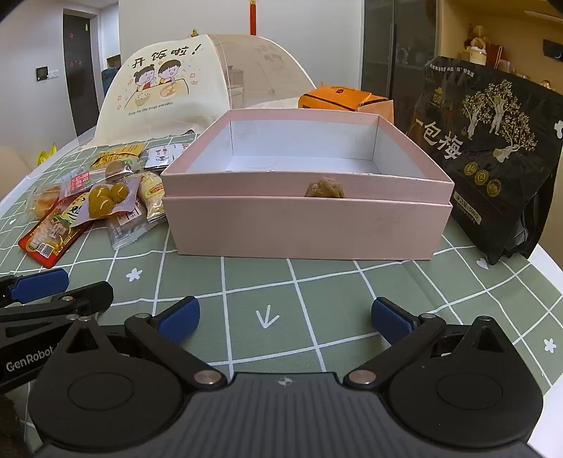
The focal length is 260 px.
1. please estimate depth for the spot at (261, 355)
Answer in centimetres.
That's 12.9 centimeters.
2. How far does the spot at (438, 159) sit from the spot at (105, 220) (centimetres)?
Somewhere around 36.7 centimeters.
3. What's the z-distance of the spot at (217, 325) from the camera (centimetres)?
Roughly 14.3 centimeters from the viewpoint.
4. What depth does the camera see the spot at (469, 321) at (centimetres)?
It's 13.7 centimeters away.
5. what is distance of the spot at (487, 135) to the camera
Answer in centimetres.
17.8 centimeters or so.
